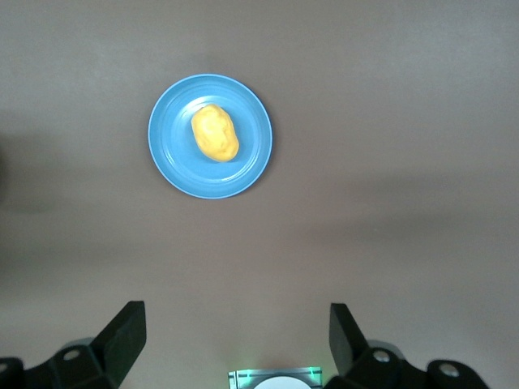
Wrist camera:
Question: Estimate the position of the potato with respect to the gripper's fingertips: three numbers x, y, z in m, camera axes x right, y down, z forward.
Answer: [-0.063, -0.167, 0.303]

